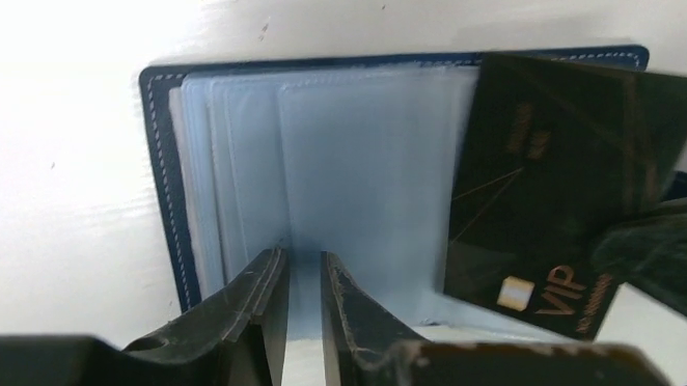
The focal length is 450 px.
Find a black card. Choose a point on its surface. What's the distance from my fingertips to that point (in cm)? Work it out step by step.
Where the fingertips would meet: at (301, 258), depth: about 14.9 cm
Black card: at (580, 128), depth: about 12.6 cm
Forward = object depth - fingertip depth = 12.6 - 14.9 = -2.3 cm
Right of the fingertips: about 7.9 cm
Down from the fingertips: about -3.9 cm
Total distance = sqrt(forward^2 + right^2 + down^2) = sqrt((-2.3)^2 + 7.9^2 + (-3.9)^2) = 9.1 cm
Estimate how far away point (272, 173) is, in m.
0.148
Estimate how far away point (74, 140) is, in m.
0.142
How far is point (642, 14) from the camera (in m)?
0.143
